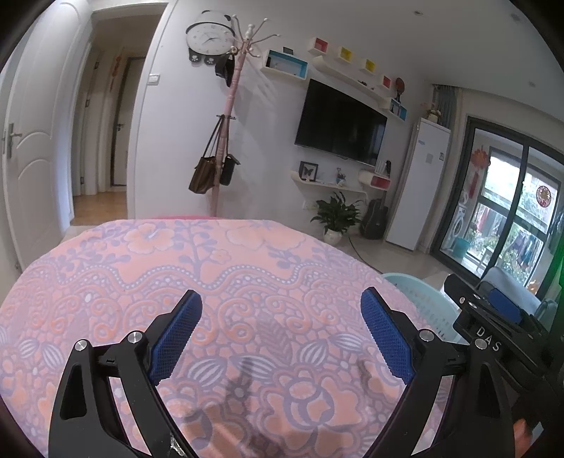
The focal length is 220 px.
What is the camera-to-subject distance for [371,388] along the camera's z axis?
15.0cm

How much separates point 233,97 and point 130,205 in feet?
3.708

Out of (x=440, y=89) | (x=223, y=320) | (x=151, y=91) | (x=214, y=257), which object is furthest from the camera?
(x=440, y=89)

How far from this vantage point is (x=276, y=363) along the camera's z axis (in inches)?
6.63

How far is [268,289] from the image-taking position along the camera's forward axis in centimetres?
25.9

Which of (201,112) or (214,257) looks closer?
(214,257)

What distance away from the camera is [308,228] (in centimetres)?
224.5

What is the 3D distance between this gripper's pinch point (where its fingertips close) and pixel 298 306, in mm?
124

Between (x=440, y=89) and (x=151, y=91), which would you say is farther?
(x=440, y=89)

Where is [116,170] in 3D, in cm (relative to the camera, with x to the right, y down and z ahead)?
(-235.5, -89.8, 233.7)

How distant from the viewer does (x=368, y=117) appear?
1.880 metres

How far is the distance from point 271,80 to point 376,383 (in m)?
1.885

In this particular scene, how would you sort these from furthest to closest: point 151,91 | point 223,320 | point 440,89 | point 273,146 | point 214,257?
point 440,89 > point 273,146 > point 151,91 > point 214,257 > point 223,320

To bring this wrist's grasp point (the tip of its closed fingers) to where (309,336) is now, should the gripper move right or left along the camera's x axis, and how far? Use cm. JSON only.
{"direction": "right", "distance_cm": 2.9}

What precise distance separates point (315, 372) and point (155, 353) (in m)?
0.152

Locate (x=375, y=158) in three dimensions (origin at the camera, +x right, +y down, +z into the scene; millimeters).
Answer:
(1043, -838, 2156)

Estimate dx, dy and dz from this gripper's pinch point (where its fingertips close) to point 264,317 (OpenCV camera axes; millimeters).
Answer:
(-18, 54, 87)

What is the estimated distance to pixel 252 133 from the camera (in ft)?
5.245

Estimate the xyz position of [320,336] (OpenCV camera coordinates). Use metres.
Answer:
(0.041, 0.107, 0.205)

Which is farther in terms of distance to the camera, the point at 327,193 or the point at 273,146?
the point at 327,193

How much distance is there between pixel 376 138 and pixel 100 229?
2.452m

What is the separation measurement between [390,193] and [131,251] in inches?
114.16

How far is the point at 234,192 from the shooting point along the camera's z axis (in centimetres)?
176.2

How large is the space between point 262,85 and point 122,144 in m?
2.217

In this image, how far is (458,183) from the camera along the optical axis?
7.270ft

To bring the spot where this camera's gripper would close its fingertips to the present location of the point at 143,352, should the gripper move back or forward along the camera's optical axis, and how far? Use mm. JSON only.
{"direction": "back", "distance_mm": 71}

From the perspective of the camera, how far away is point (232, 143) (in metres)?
1.577
